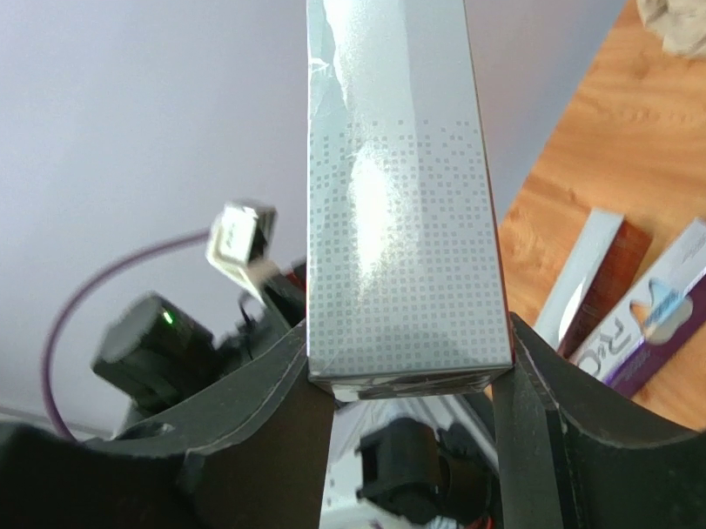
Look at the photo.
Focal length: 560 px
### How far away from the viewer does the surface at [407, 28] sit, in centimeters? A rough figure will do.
14 cm

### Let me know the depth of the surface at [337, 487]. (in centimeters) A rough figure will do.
56 cm

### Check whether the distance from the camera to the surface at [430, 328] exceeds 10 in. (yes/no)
No

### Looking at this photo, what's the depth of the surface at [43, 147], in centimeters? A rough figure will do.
68 cm

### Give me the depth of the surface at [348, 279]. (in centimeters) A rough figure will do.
12 cm

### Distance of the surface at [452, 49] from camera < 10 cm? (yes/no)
No

